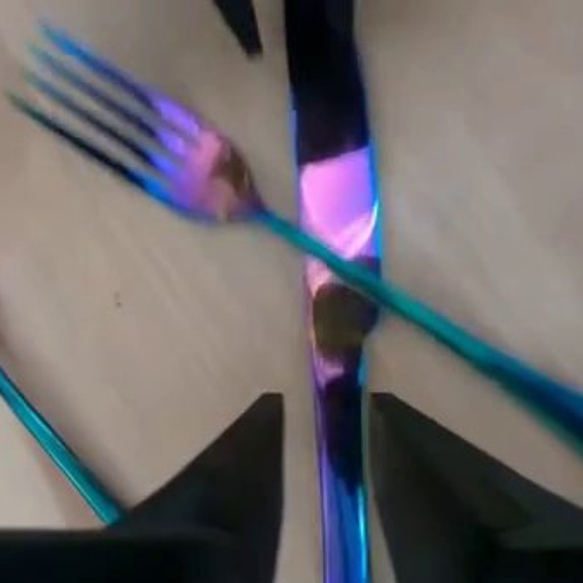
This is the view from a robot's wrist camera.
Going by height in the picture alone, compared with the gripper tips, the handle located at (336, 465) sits lower.
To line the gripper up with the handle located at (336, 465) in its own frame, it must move 30 mm down.
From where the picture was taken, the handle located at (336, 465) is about 142 mm away.
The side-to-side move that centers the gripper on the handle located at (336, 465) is 5 mm to the right.
